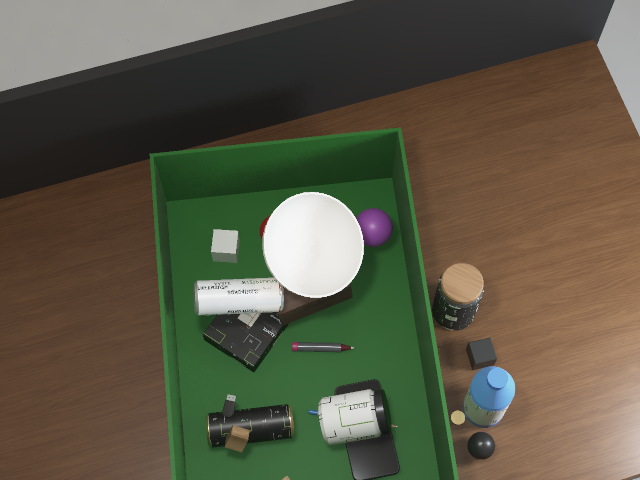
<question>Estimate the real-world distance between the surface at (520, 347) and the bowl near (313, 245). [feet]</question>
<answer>1.2</answer>
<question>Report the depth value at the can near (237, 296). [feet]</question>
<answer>5.8</answer>
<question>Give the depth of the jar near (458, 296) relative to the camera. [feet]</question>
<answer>5.9</answer>
